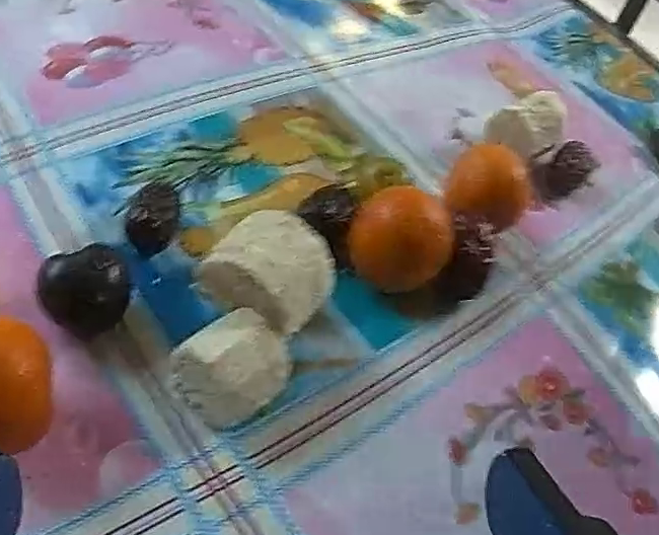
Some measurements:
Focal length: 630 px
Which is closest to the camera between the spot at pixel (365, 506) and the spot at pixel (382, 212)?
The spot at pixel (365, 506)
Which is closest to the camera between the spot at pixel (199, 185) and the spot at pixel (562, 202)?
The spot at pixel (199, 185)
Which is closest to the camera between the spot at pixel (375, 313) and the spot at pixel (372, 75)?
The spot at pixel (375, 313)
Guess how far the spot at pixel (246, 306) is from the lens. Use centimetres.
17.6 cm
